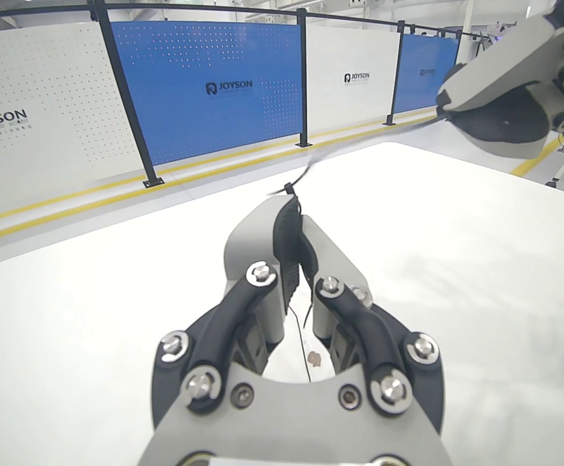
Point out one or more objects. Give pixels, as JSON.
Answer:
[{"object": "zip tie", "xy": [291, 191]}]

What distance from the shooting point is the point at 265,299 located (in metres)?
0.089

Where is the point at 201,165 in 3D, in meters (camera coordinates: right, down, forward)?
(-0.710, -0.591, 2.256)

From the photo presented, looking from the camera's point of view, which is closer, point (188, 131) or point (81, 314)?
point (81, 314)

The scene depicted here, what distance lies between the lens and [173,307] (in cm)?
27.6

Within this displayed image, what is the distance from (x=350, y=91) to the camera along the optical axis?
266.1cm

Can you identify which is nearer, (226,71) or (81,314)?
(81,314)

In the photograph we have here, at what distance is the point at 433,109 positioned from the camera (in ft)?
11.625

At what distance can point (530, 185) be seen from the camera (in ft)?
1.426

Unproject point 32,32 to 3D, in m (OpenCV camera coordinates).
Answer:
(-1.364, -1.077, 1.257)

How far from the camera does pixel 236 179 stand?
83.12 inches

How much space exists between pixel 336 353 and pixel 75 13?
2284 mm

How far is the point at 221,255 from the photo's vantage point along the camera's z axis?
0.345 metres

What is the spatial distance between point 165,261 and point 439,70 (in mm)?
4244

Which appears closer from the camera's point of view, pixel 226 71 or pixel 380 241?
pixel 380 241

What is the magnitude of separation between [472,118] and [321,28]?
107.42 inches

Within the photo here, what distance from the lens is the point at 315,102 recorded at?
2.523 metres

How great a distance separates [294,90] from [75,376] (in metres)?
2.545
